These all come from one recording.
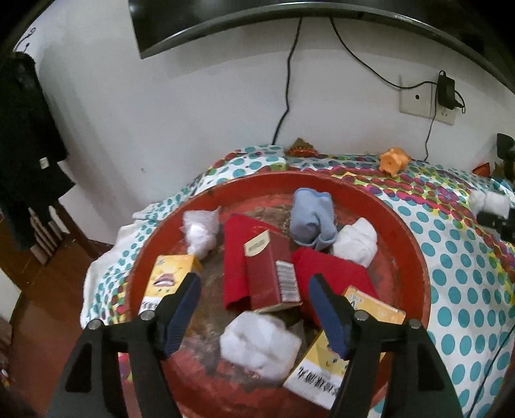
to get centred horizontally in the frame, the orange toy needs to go left.
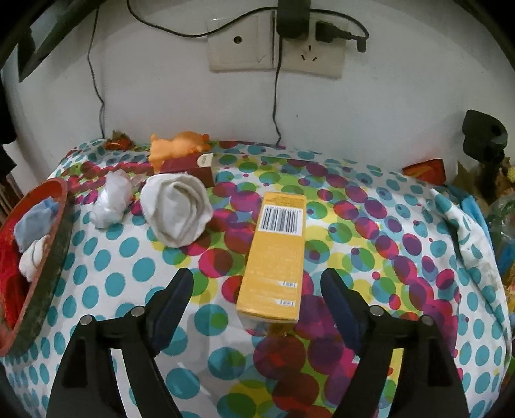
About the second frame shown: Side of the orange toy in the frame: left.
